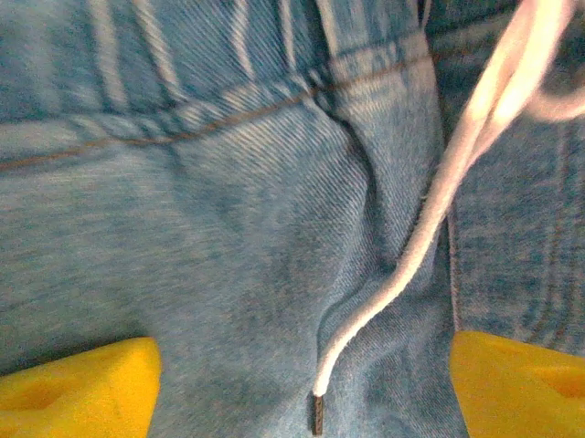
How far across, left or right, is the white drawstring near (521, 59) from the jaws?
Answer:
Right: 5.2 cm
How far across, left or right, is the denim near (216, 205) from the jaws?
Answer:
Left: 2.0 cm
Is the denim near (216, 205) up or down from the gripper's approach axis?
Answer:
Up
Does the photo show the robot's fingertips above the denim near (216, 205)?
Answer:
No
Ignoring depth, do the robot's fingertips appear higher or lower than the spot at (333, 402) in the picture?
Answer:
Higher
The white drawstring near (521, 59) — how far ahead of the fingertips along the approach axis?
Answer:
2.4 cm
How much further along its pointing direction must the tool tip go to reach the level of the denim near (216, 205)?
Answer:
0.7 cm
